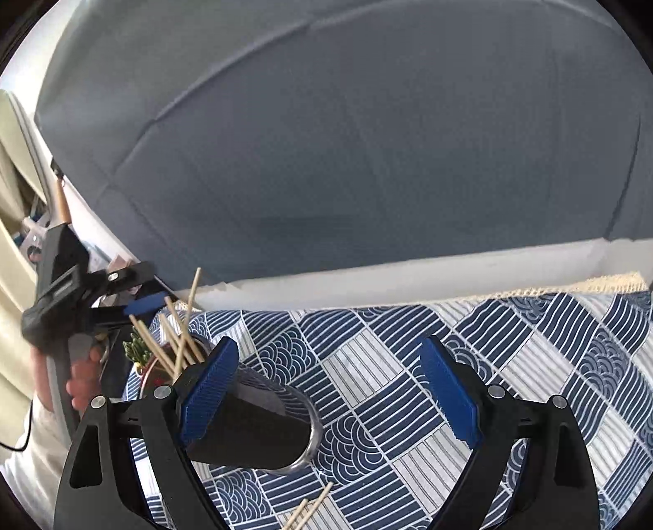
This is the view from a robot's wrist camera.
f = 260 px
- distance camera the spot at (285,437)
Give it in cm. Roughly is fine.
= 19
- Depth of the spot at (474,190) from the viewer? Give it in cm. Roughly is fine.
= 23
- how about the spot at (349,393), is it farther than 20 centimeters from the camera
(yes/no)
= Yes.
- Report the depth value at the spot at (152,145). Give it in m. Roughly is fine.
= 0.25
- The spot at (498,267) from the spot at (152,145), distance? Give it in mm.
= 502
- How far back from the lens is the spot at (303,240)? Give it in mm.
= 350
